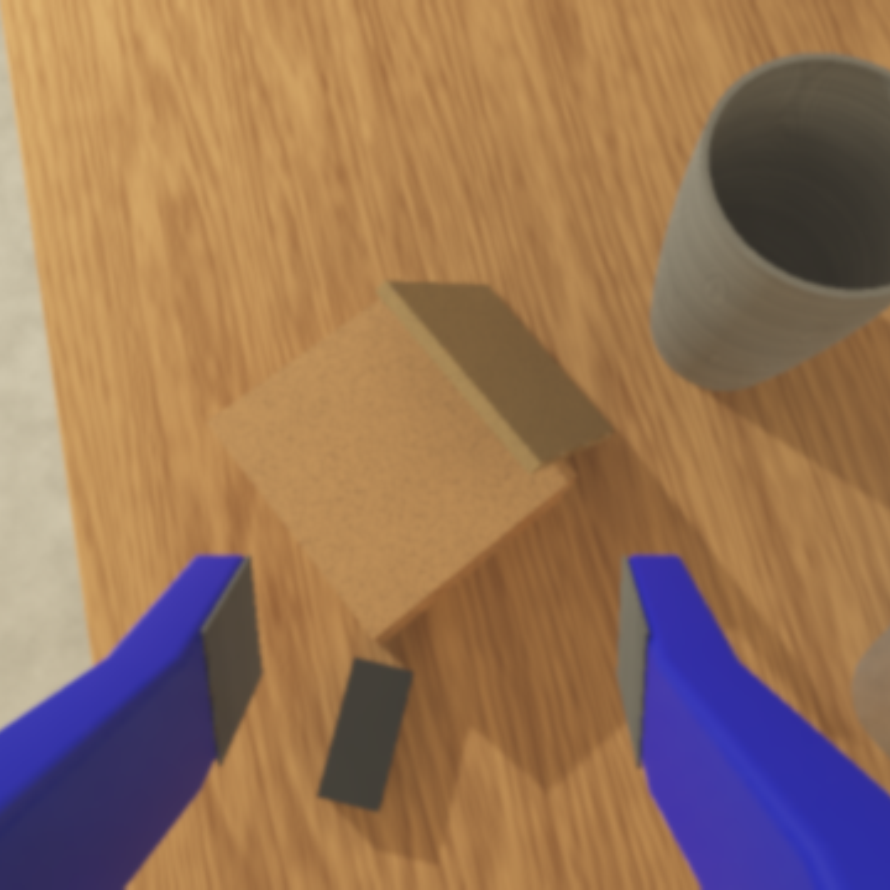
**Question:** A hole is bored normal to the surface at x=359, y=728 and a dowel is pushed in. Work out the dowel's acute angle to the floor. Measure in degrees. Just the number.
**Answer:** 90

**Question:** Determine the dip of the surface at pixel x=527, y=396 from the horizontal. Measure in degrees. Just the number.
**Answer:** 53

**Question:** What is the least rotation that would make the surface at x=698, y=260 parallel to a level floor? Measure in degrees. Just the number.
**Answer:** 87

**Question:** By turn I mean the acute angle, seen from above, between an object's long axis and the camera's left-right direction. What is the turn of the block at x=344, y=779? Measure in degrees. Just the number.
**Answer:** 76

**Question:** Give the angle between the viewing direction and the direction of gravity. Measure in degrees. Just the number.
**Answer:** 15

